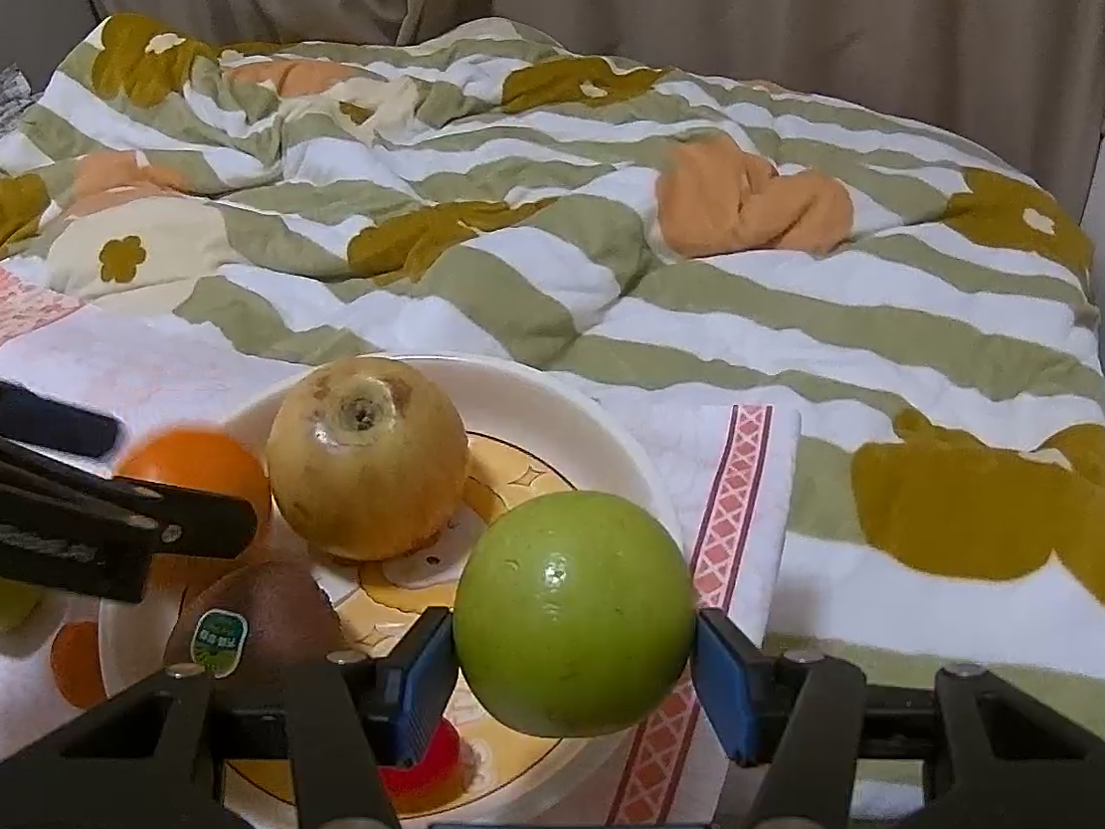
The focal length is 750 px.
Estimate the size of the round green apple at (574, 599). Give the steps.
Real span ~ 4.5 cm
Edges: (574, 492), (574, 736)
Span in the image = 736 - 492 = 244 px
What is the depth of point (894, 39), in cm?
103.5
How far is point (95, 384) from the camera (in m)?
0.350
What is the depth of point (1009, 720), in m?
0.077
